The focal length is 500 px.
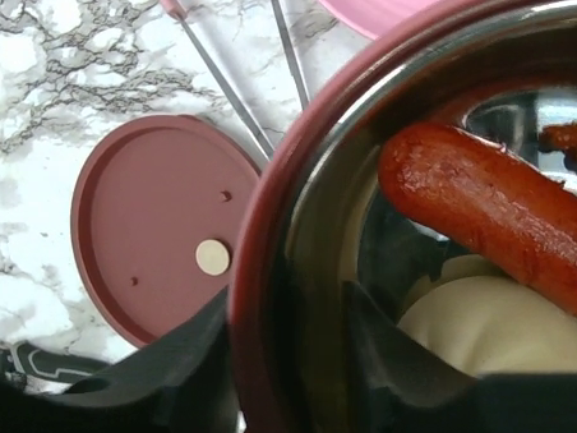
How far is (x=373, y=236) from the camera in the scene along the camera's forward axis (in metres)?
0.139

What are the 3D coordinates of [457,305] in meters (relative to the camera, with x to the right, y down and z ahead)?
(0.044, 0.023, 0.129)

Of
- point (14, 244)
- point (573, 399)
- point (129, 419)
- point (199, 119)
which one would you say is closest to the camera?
point (573, 399)

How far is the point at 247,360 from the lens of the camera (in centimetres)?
11.1

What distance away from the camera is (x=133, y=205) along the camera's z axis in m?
0.308

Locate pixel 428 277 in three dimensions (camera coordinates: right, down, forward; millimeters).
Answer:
(40, 17, 140)

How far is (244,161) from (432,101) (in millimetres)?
161

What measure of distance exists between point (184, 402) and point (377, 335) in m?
0.040

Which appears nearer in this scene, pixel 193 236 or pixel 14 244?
pixel 193 236

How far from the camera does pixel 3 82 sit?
331mm

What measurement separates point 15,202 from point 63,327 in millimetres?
91

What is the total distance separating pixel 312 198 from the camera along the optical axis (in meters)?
0.112

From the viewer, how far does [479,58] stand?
98 millimetres

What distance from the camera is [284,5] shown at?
0.261m

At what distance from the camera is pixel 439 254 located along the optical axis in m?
0.136

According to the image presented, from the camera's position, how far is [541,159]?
0.412 feet

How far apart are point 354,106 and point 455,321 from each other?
0.064 meters

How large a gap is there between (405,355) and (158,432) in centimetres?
4.3

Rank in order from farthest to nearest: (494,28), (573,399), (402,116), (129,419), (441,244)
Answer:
1. (441,244)
2. (402,116)
3. (494,28)
4. (129,419)
5. (573,399)

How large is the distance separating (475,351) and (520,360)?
1.0cm

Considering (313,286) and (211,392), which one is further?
(313,286)

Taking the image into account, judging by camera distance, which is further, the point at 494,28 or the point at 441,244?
the point at 441,244

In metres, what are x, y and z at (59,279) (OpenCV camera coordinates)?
(-0.154, 0.042, 0.345)
